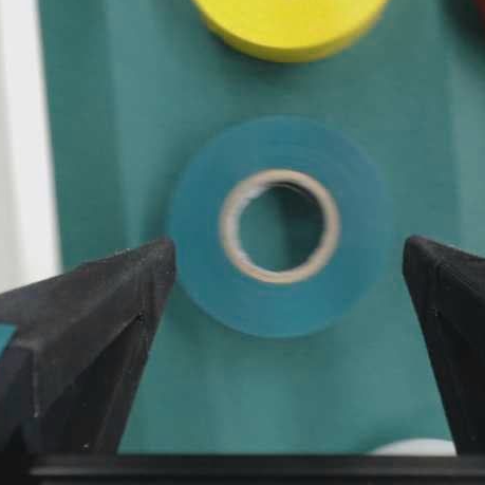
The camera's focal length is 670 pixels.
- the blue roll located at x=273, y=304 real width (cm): 6.8
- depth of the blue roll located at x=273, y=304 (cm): 21.5
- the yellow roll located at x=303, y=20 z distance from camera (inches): 8.5
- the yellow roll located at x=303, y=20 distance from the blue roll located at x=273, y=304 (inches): 3.6
